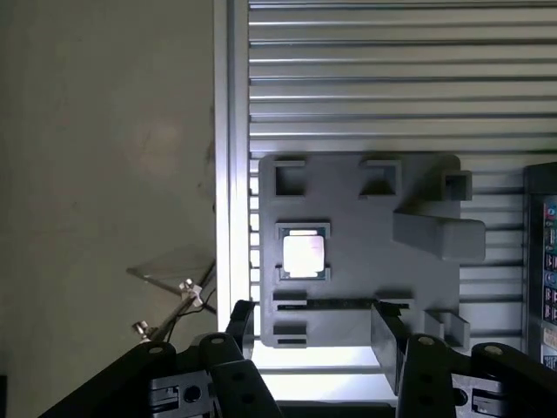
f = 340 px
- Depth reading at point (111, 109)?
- Approximately 121.3 cm.
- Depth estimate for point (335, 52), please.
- Approximately 36.1 cm.
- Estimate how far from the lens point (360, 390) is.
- Approximately 37.5 cm.
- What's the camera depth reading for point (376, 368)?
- Approximately 37.6 cm.
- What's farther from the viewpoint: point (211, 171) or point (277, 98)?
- Point (211, 171).
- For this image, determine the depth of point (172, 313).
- Approximately 67.7 cm.
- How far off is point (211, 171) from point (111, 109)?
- Approximately 42.4 cm.
